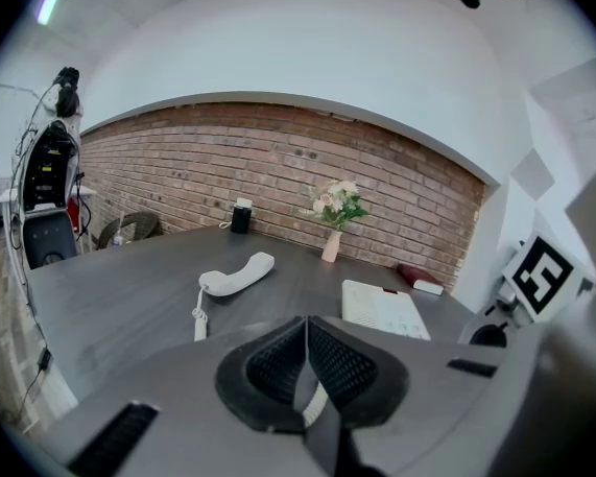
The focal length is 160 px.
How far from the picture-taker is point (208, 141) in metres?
0.77

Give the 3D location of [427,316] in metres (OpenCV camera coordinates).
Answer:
(0.374, 0.230, 0.350)

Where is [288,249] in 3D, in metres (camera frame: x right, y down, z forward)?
(-0.040, 0.049, 0.662)

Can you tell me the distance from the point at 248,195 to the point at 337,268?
573 millimetres

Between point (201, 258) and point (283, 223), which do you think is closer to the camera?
point (201, 258)

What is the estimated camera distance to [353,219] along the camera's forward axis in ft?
2.45

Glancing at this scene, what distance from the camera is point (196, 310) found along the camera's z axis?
0.628ft

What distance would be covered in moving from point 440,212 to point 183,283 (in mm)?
1104

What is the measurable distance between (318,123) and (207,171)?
0.67 meters

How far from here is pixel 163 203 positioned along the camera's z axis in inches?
34.60

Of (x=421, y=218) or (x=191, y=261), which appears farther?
(x=421, y=218)

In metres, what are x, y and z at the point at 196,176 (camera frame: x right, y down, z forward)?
(-0.606, -0.366, 0.816)

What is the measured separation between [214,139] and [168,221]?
61.7cm

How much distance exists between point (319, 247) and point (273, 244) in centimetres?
24.4

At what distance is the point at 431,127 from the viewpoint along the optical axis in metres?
0.48

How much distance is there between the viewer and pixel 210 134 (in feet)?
2.49

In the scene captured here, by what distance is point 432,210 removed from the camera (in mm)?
675

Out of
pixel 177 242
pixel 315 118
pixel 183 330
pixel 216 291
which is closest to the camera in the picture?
pixel 183 330

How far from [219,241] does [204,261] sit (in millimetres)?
177

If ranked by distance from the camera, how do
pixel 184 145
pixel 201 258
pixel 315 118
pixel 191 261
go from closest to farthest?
1. pixel 191 261
2. pixel 201 258
3. pixel 315 118
4. pixel 184 145

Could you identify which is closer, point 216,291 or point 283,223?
point 216,291

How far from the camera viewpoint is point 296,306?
304 mm

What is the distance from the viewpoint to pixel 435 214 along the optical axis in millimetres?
676
